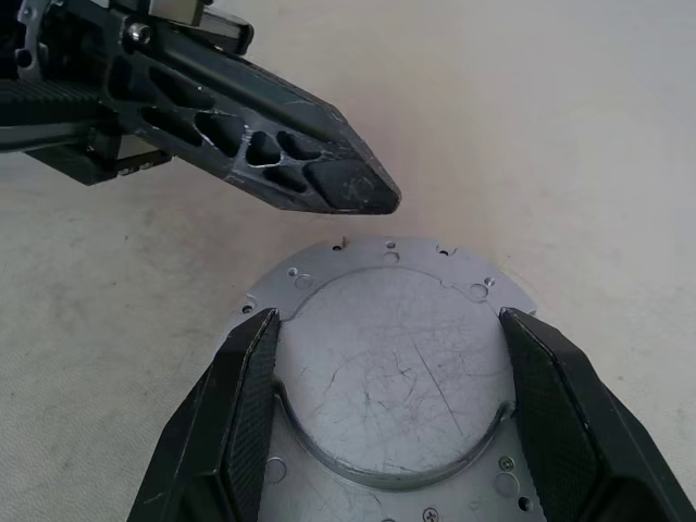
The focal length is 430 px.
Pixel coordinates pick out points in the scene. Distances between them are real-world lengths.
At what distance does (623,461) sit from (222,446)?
5.9 cm

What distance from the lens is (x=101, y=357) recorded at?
0.414 ft

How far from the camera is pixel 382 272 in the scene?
0.379 feet

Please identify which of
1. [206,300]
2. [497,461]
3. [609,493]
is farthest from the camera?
[206,300]

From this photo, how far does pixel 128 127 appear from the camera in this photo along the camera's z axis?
0.10 meters

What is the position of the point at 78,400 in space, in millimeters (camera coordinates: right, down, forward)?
(-75, 40, 117)

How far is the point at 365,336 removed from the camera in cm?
10.2

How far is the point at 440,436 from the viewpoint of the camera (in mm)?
86

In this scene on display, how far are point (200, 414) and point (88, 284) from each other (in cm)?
9.7

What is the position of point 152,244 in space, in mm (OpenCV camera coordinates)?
(-70, -5, 155)

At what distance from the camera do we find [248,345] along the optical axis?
0.286 feet

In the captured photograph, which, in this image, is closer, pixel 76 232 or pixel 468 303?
pixel 468 303

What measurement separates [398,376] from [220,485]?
0.05 metres

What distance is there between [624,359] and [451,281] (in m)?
0.07

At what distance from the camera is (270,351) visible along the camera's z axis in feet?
0.32

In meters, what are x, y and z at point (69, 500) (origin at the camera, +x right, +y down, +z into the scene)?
(-0.067, 0.059, 0.101)

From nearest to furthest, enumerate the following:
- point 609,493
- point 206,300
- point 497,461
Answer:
point 609,493
point 497,461
point 206,300

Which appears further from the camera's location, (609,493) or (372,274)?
(372,274)

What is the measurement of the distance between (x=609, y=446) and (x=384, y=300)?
57 millimetres

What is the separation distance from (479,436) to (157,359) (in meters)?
0.09

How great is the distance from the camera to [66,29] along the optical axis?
0.09 meters

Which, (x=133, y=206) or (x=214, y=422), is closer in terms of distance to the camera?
(x=214, y=422)

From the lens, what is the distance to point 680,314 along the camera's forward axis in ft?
0.48
